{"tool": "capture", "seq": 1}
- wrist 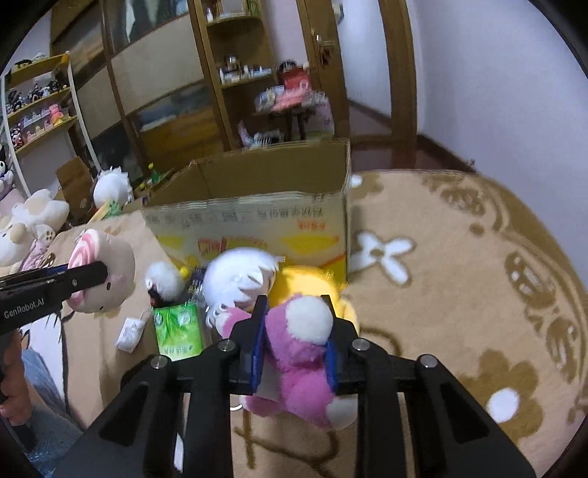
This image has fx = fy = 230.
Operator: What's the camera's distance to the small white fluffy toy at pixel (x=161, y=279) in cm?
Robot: about 24.3 cm
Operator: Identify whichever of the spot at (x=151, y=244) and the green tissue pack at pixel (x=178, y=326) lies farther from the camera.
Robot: the spot at (x=151, y=244)
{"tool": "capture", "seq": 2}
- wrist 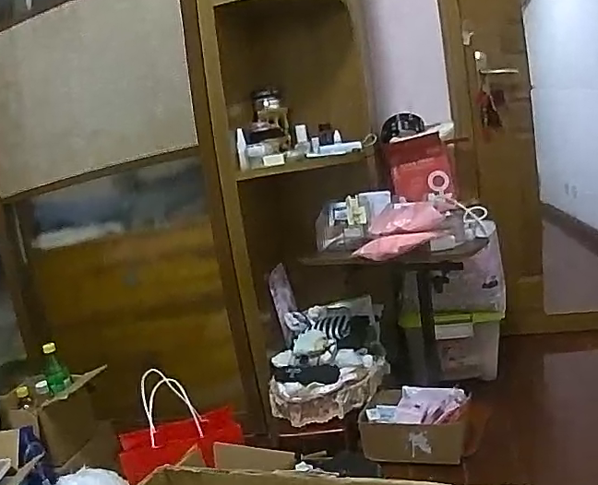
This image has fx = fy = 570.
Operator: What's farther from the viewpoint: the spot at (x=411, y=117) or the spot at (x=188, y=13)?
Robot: the spot at (x=411, y=117)
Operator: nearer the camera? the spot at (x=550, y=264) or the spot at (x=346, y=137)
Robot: the spot at (x=346, y=137)
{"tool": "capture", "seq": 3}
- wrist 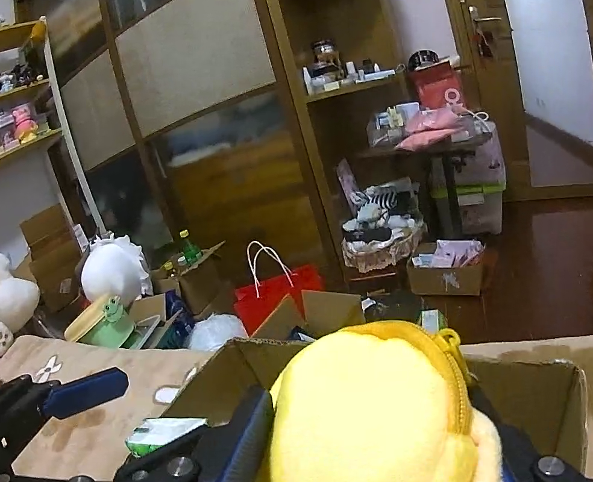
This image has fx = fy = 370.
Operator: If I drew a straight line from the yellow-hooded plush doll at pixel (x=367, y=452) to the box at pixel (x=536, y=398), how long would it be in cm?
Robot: about 13.8 cm
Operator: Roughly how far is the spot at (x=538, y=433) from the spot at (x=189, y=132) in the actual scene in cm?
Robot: about 153.7 cm
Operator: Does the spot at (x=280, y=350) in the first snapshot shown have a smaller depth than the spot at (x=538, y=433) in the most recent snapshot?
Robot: yes
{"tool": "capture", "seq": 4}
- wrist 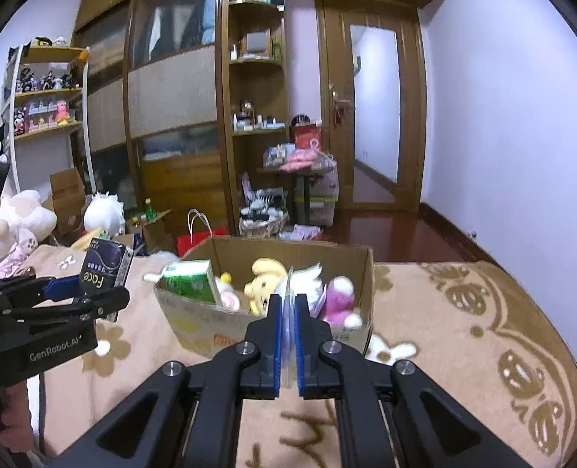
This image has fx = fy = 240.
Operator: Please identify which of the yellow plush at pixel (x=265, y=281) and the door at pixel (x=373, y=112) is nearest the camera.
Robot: the yellow plush
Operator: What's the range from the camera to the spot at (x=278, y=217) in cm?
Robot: about 136.5 cm
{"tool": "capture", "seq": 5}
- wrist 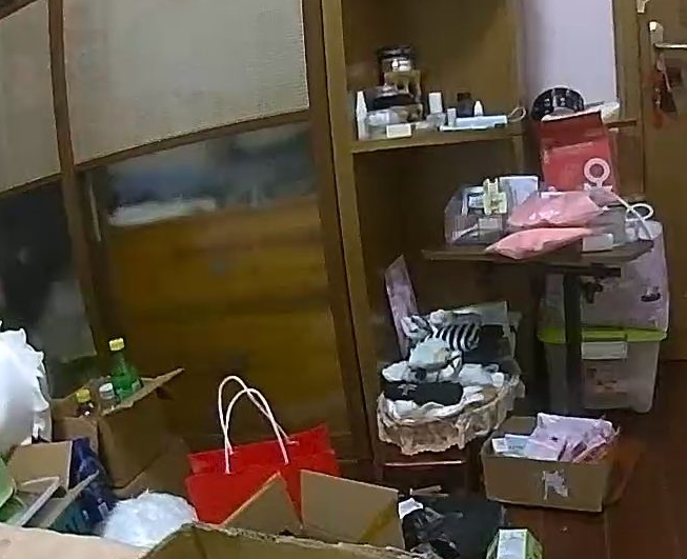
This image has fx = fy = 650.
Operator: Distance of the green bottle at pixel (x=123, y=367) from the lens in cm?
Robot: about 125.9 cm
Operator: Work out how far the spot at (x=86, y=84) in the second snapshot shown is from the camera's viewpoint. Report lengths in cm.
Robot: about 137.8 cm
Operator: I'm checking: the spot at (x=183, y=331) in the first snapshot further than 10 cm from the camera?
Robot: yes
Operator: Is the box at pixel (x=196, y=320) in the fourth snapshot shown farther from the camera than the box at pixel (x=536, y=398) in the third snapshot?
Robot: yes
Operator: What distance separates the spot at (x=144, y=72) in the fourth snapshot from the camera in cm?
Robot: about 103.2 cm
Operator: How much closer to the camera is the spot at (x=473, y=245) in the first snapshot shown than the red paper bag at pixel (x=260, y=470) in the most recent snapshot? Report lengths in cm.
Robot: 66.8 cm
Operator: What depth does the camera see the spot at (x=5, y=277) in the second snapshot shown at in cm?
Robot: about 150.8 cm
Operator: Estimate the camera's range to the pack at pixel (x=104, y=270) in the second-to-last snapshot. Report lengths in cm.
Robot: about 14.4 cm
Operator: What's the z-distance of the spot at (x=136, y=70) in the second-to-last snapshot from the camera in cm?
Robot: about 101.8 cm
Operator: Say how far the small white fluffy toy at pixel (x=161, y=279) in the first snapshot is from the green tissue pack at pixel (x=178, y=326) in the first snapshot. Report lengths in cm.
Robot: about 9.4 cm
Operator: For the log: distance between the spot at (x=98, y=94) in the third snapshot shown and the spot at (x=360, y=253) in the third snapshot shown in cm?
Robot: about 135.1 cm
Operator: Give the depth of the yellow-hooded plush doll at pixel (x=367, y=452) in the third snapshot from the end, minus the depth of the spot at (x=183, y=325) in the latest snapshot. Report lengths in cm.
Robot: -150.3 cm
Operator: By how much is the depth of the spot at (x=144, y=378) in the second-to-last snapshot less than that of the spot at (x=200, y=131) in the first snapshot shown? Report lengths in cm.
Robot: 101.9 cm
